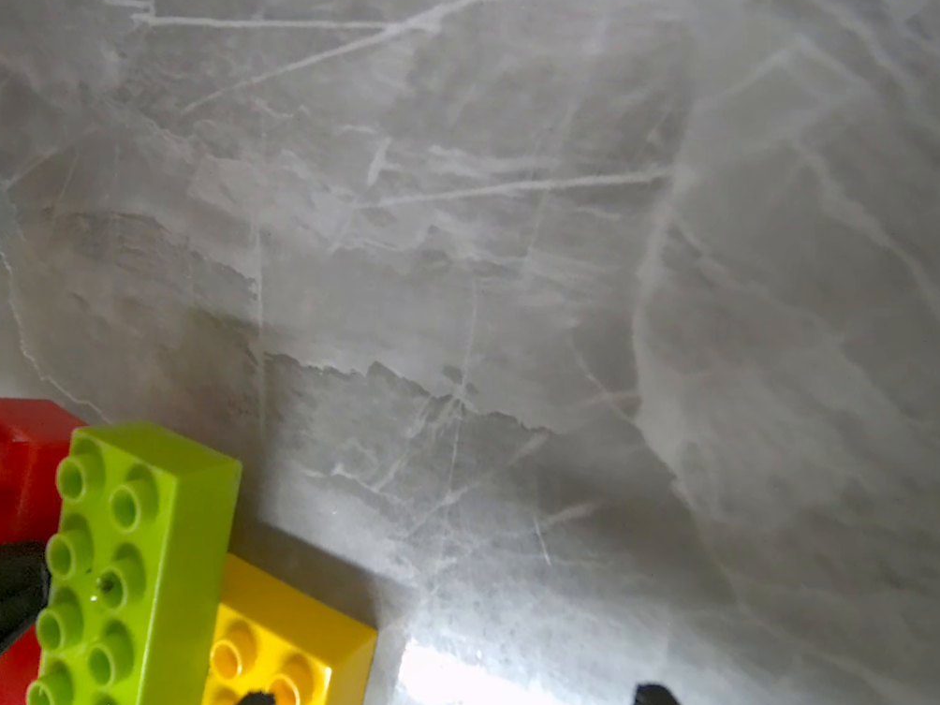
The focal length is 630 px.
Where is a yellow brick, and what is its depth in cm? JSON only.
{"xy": [288, 650], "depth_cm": 13.7}
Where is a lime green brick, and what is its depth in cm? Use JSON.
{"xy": [139, 549], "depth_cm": 13.0}
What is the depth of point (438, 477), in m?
0.14
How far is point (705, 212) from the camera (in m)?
0.12
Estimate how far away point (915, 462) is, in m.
0.10
